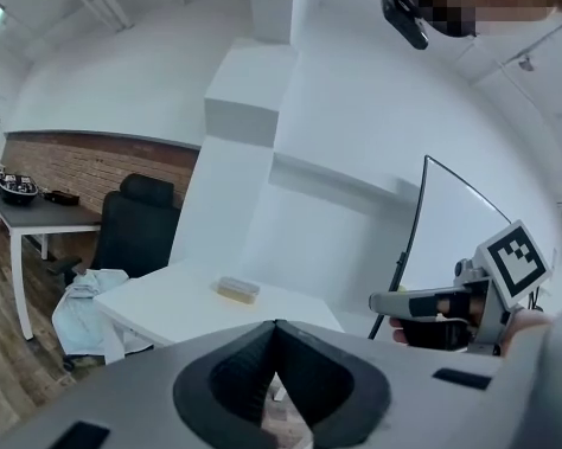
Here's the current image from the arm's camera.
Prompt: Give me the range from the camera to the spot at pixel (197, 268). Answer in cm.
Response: Approximately 80.3 centimeters.

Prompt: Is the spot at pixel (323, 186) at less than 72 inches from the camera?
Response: Yes.

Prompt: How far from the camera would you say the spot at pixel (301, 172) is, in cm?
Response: About 112.2 centimeters.

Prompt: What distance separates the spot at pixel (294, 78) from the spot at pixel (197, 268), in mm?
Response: Approximately 1174 millimeters.

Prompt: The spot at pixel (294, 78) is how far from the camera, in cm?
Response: About 88.8 centimeters from the camera.

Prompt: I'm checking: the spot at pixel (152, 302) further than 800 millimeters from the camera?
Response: No.

